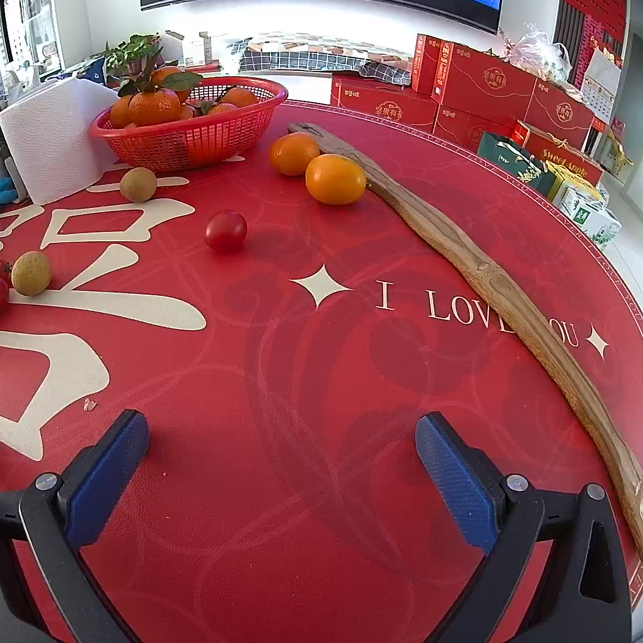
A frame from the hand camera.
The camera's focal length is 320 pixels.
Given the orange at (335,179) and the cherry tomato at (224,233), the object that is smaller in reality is the cherry tomato.
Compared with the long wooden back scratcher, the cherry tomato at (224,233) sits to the left in the photo.
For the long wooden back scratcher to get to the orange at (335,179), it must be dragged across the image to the left.
